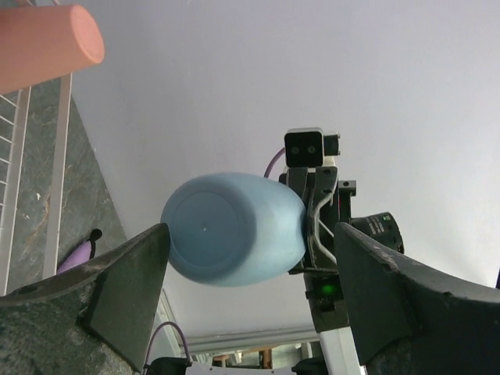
Q1. Is the salmon-pink tumbler beyond where the jaws end up after a 52 cm advance along their pointing direction?
A1. no

Q2. how far to the light-blue cup from the fingertips
Measure in cm. Just the number.
A2. 1.0

Q3. How far do I need to slide sideways to line up with the salmon-pink tumbler, in cm?
A3. 21.0 left

